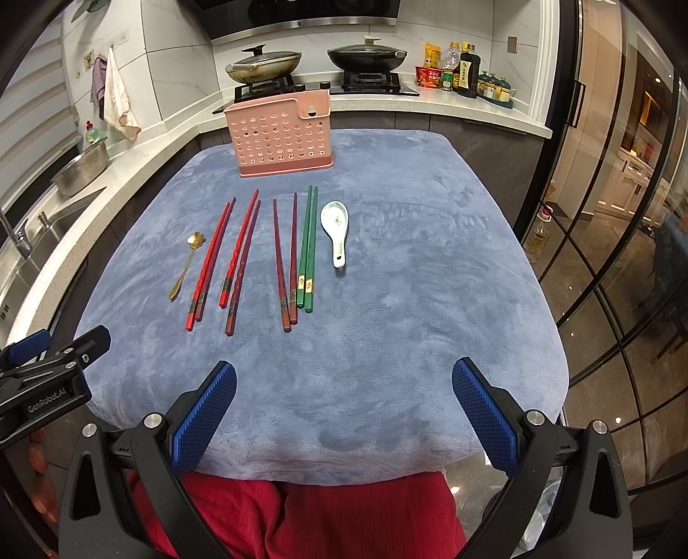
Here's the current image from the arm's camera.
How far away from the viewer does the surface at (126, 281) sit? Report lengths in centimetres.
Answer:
Approximately 31 centimetres.
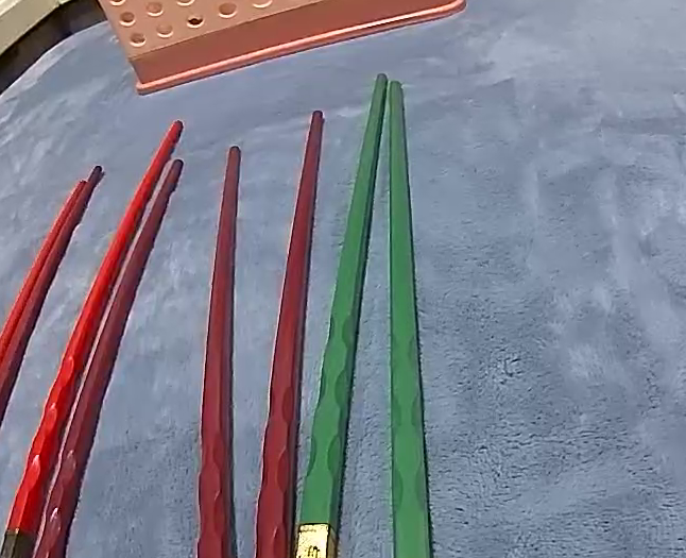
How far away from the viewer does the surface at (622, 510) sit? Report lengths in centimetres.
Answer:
Approximately 11 centimetres.
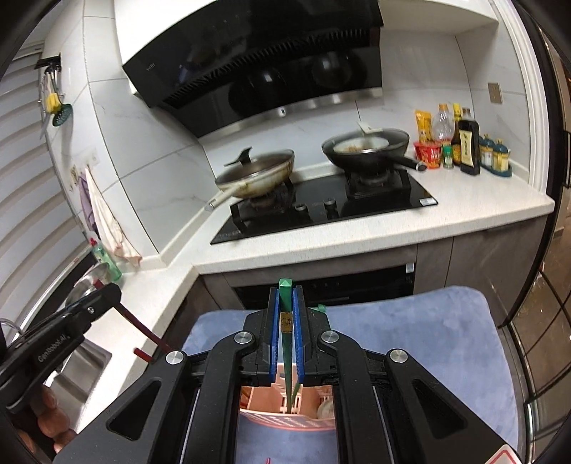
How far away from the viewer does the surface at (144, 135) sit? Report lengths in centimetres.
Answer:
Approximately 65 centimetres.
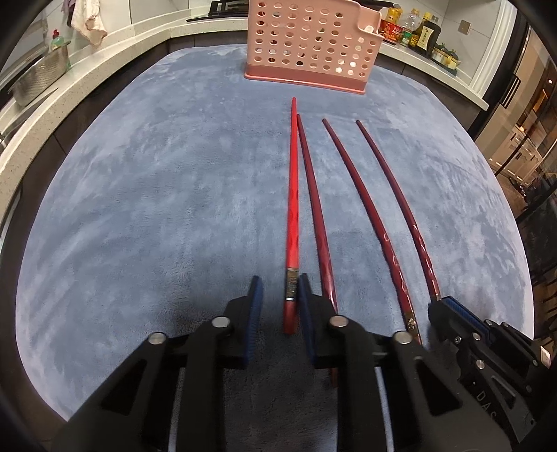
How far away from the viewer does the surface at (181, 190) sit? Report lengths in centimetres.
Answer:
Approximately 15 centimetres.
